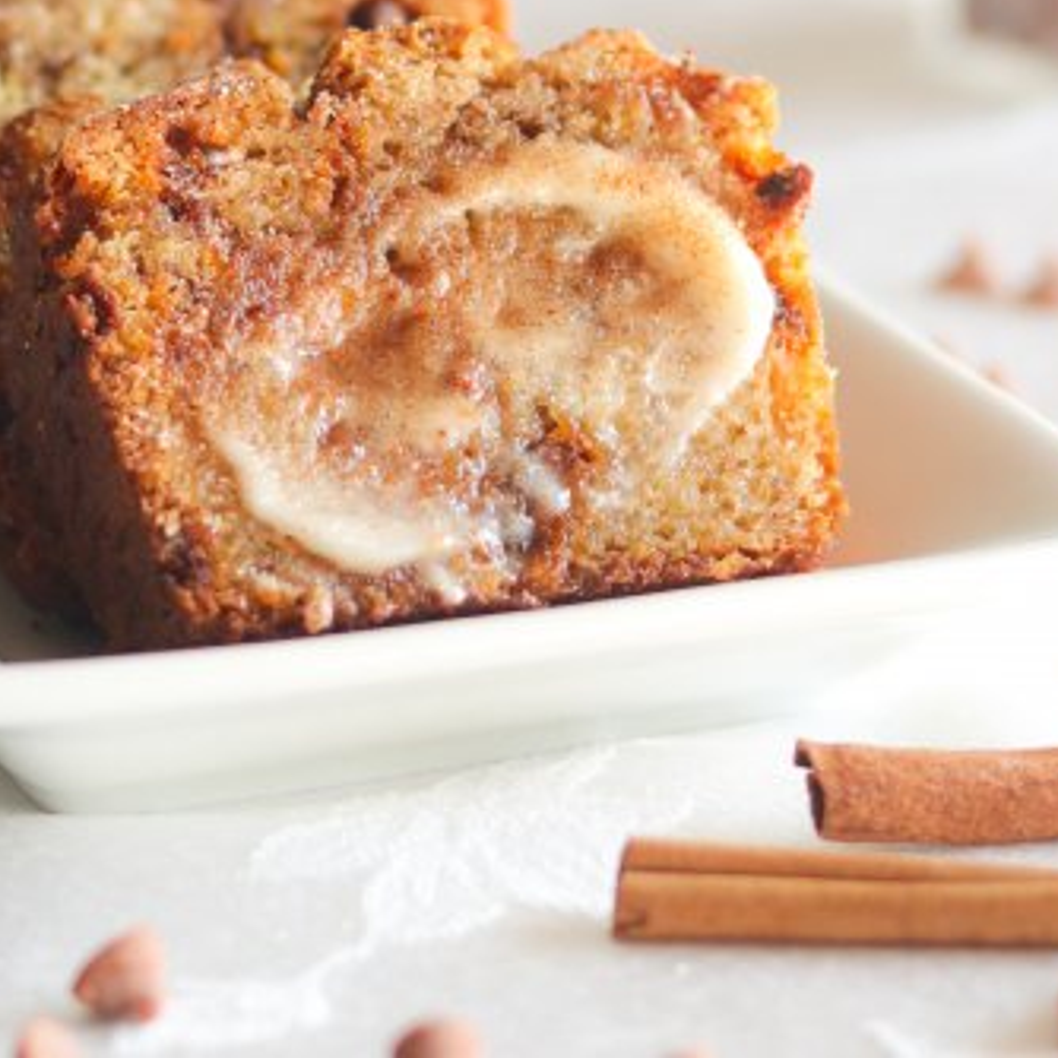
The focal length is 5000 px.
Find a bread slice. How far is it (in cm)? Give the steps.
Position in the image: (416, 340)
Edges: (11, 372), (815, 308)
Size in the image = √((815 - 11)² + (372 - 308)²) = 807 px
Actual size ≈ 9.4 cm
Depth = focal length · actual size / size in the image = 5000 · 9.4 / 807 = 58.2 cm
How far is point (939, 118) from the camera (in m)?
0.860
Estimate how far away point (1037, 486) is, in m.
0.603
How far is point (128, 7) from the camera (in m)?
0.676
